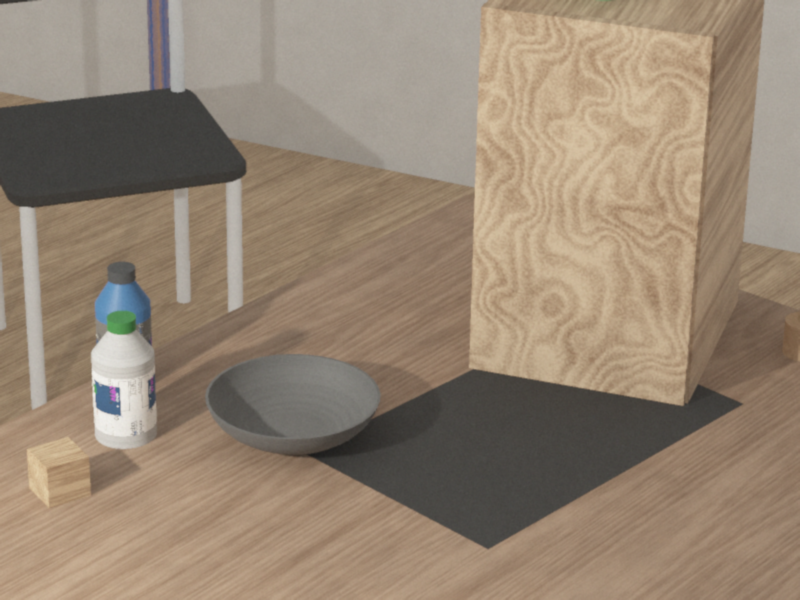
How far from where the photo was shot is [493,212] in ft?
8.337

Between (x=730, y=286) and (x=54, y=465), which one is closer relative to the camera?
(x=54, y=465)

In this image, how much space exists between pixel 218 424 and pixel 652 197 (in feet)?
1.668

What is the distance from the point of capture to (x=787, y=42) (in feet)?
16.068

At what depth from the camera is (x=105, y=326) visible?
2.537 m

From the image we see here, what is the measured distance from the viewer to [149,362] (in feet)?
8.001

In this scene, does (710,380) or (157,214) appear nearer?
(710,380)

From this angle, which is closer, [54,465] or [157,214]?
[54,465]

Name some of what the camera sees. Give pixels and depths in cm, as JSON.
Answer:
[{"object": "block", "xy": [59, 472], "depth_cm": 234.7}, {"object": "bowl", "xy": [292, 402], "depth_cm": 254.5}]

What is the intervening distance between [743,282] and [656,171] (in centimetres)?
253.5

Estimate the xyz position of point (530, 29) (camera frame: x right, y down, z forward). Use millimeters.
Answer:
(134, -278, 2436)

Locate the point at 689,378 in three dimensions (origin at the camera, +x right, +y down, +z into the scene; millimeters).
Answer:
(312, 85, 2556)

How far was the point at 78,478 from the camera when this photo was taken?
2.363 m

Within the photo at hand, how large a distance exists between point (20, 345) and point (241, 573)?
8.095ft

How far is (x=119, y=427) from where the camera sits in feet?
8.048

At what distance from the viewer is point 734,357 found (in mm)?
2667

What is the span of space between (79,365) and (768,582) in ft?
8.259

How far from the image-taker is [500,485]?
241.1 centimetres
